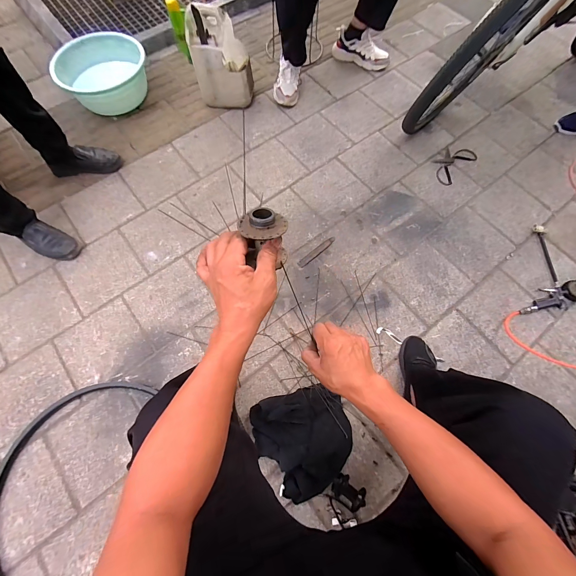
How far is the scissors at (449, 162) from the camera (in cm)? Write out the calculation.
Edge pixels: (438, 181), (471, 150)
Actual span across the view ≈ 19.8 cm
Apparent span = √((471 - 438)² + (181 - 150)²) = 45 px
Focal length ≈ 300 px
Depth = focal length · actual span / apparent span = 300 · 19.8 / 45 = 132.0 cm
